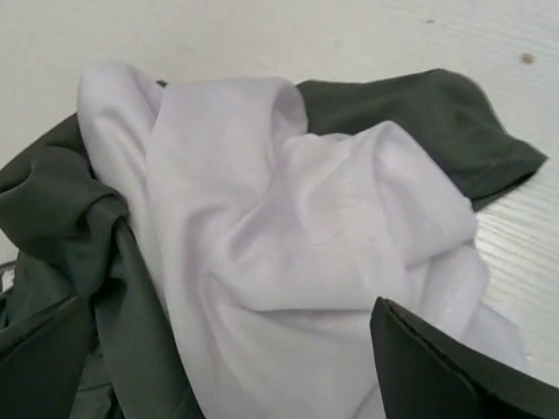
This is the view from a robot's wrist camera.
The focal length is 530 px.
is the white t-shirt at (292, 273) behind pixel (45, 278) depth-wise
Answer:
no
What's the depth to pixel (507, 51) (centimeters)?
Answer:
~30 cm
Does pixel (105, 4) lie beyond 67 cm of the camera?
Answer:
no
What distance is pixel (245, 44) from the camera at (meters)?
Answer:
~0.33 m
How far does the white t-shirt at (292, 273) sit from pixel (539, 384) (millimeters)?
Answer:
~120 mm
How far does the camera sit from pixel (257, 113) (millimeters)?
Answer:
~223 mm
